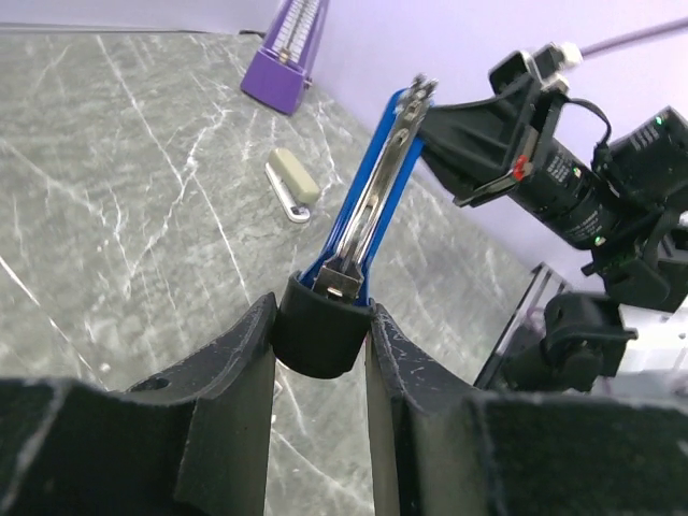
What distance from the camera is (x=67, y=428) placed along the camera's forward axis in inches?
1.29

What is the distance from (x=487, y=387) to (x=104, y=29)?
0.734m

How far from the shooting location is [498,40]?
0.641 meters

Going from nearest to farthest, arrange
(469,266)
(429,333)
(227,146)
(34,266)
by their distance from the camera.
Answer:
1. (34,266)
2. (429,333)
3. (227,146)
4. (469,266)

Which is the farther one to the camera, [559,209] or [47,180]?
[47,180]

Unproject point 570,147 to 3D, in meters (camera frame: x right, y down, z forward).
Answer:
(0.350, -0.174, 0.642)

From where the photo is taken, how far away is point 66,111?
0.486 m

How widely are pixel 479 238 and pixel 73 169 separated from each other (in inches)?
23.22

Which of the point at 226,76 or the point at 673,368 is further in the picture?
the point at 226,76

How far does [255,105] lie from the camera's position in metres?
0.668

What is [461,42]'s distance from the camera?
671mm

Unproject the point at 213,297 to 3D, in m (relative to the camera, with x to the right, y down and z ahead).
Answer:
(-0.128, 0.036, 0.416)

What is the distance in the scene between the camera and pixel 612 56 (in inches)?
22.53

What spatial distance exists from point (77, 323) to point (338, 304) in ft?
1.009

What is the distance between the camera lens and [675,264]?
1.120 feet

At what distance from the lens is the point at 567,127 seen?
63.5 centimetres

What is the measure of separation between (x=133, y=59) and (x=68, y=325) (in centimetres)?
44.2
